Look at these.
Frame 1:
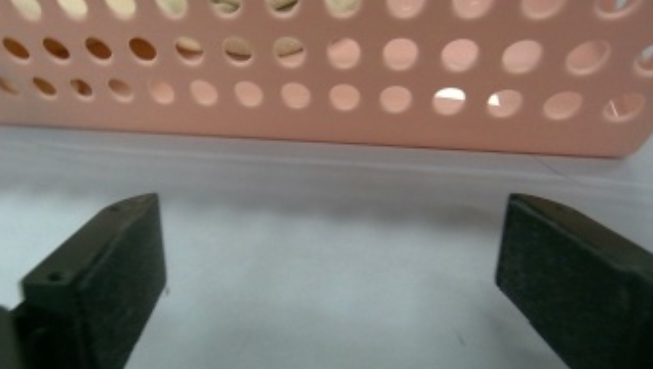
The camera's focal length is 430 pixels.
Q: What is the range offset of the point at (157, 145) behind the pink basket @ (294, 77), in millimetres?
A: Looks like 27 millimeters.
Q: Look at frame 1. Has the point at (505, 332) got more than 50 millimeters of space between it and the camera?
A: Yes
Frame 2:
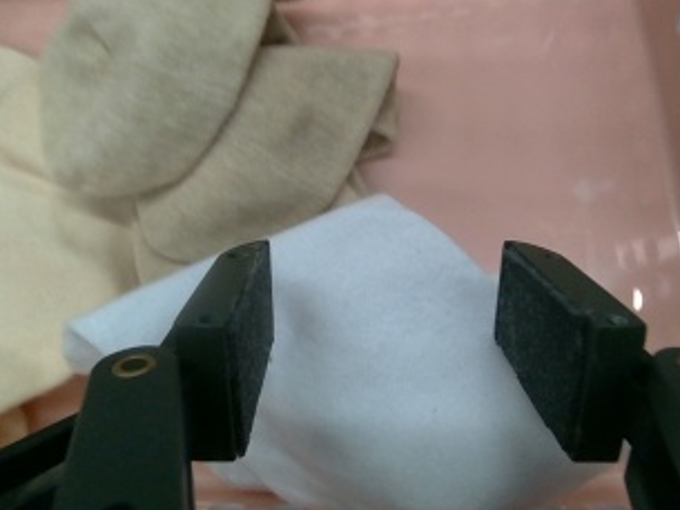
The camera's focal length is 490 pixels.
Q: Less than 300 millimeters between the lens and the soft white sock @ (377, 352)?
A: Yes
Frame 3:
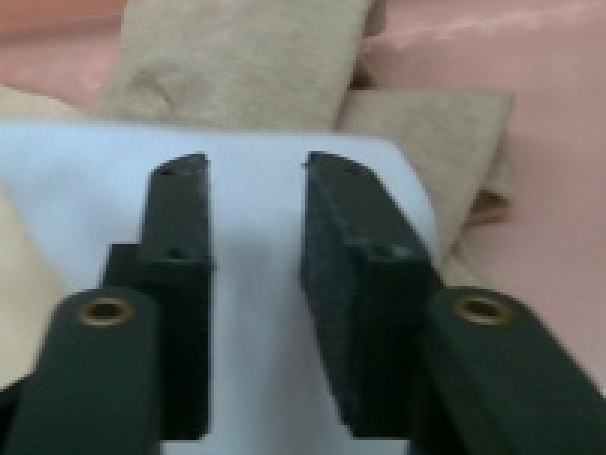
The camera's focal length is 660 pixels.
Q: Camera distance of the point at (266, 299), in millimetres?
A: About 119 millimeters from the camera.
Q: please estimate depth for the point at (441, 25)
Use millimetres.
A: The depth is 203 millimeters.
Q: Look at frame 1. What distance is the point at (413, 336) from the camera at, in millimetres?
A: Looks like 105 millimeters.
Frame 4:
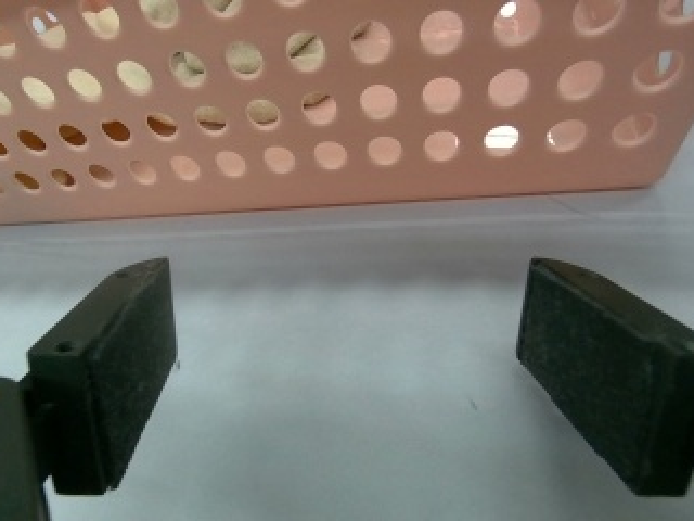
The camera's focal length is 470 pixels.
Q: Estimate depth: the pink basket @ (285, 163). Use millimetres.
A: Estimated at 136 millimeters.
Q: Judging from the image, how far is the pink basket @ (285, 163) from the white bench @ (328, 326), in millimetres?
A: I get 49 millimeters.
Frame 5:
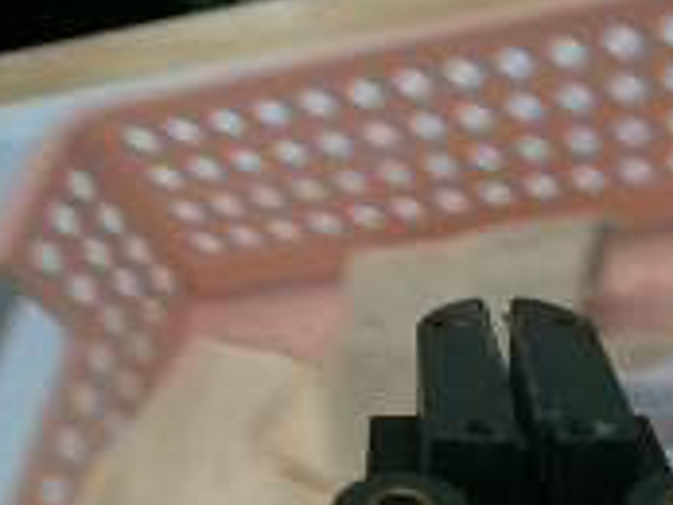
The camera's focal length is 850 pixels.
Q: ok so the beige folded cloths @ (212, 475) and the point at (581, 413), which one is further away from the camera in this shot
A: Probably the beige folded cloths @ (212, 475).
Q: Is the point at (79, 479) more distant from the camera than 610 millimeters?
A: No
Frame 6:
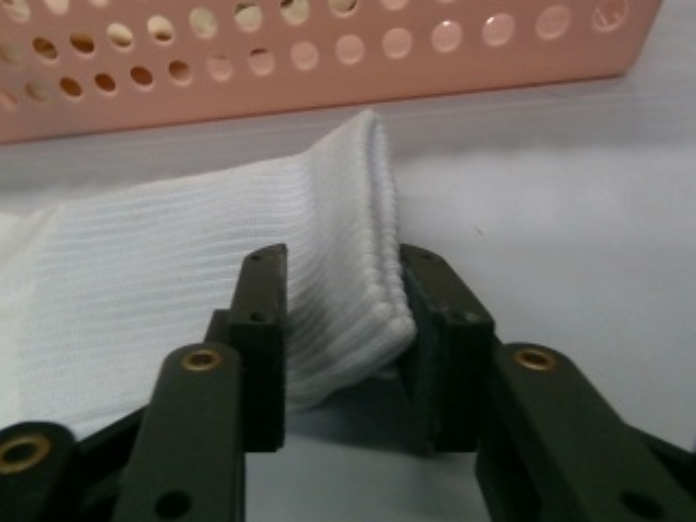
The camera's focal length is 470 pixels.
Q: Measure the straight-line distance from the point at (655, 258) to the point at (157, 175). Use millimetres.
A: It's about 148 millimeters.
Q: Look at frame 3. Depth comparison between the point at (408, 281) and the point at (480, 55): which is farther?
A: The point at (480, 55) is farther.
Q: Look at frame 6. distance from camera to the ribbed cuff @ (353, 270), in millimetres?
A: Around 89 millimeters.
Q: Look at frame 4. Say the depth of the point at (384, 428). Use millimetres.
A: That's 105 millimeters.
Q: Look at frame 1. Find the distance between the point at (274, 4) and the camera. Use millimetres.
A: About 109 millimeters.
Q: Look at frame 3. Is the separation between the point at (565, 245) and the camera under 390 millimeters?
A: Yes
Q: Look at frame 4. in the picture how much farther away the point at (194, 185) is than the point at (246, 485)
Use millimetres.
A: Around 44 millimeters, I think.
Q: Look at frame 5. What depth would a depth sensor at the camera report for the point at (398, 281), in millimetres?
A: 247 millimeters or so.
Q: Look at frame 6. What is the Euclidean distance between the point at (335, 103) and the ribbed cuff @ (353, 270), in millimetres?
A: roughly 99 millimeters
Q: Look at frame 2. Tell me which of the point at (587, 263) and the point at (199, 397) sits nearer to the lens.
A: The point at (199, 397).
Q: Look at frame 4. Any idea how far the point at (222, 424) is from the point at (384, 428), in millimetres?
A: roughly 38 millimeters
